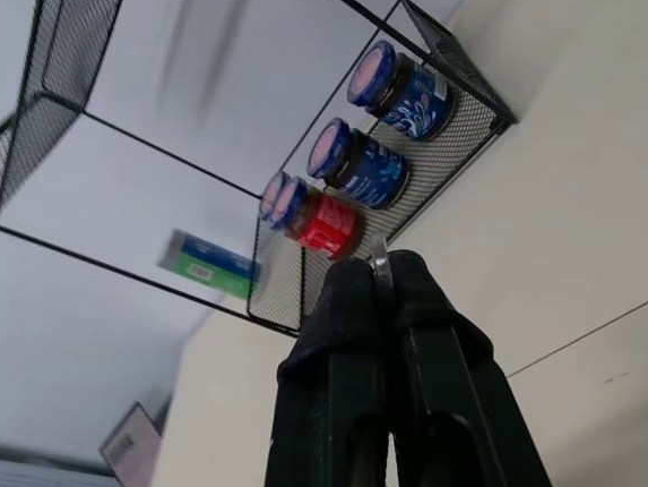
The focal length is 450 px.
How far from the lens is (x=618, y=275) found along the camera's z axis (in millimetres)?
206

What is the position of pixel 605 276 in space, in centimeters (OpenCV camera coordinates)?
(13.5, 1.6, 21.2)

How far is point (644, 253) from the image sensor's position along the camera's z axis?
7.88 inches

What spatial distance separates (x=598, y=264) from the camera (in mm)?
217

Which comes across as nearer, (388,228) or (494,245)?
(494,245)

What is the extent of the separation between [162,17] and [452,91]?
1.015ft

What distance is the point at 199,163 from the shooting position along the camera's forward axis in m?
0.579

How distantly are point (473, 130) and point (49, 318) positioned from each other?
0.831 m

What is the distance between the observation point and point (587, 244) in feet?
0.744

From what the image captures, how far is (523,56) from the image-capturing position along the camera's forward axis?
33.0cm

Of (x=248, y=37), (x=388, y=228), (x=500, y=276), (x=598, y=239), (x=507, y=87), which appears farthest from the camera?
(x=248, y=37)

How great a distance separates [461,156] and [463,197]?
1.48 inches

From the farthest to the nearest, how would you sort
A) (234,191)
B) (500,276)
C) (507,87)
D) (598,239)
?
(234,191)
(507,87)
(500,276)
(598,239)

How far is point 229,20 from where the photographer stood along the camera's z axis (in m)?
0.462

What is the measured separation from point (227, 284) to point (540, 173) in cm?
42.5

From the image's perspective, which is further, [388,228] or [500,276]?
[388,228]

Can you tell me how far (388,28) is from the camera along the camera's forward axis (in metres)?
0.260

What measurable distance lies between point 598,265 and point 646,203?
0.118ft

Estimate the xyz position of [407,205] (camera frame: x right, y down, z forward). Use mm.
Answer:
(72, -32, 383)

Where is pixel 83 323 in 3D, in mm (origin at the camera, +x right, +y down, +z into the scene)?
(-456, 151, 845)

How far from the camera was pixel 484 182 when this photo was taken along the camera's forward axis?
1.025 ft

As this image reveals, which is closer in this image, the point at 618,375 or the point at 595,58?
the point at 618,375

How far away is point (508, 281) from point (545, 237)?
33 mm
